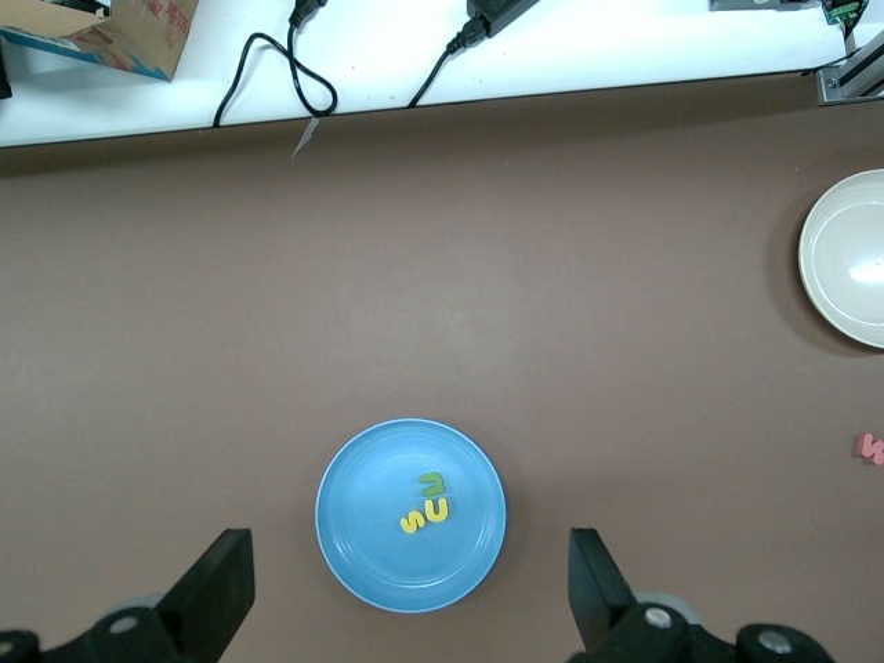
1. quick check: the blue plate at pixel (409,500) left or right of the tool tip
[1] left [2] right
1
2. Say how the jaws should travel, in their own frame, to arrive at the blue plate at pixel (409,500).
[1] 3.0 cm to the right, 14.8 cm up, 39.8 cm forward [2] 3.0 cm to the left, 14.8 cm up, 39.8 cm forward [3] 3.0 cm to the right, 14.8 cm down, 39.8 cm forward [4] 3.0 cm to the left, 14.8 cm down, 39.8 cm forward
4
